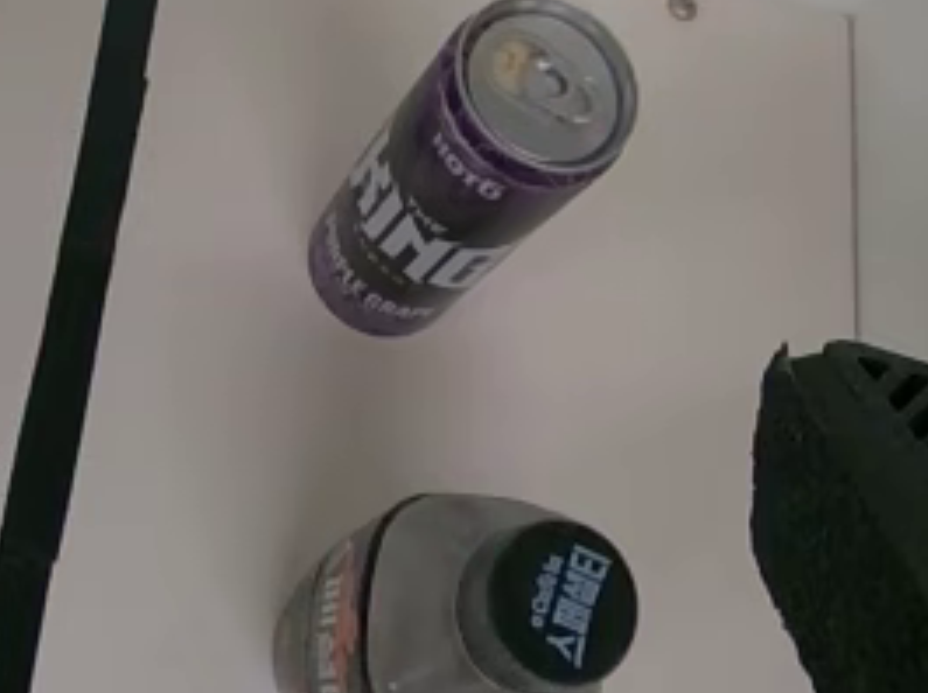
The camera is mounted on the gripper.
The breadth of the can near (516, 117) is about 5 centimeters.
From the lens, the black cap near (565, 600) is about 32 centimeters away.
The actual distance between the black cap near (565, 600) and the can near (516, 117) is close to 13 centimeters.
The range from the camera to the can near (516, 117) is 37 centimeters.
The depth at the bottle near (464, 624) is 32 centimeters.
